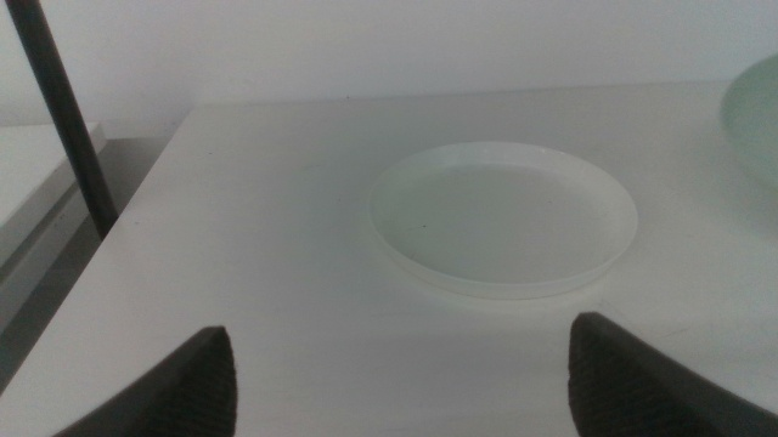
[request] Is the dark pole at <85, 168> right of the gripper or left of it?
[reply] left
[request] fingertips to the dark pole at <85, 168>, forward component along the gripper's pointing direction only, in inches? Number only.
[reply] 12.6
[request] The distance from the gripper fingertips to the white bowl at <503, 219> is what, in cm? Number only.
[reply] 29.9
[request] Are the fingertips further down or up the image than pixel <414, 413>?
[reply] up
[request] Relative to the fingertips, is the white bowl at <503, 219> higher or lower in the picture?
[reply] higher
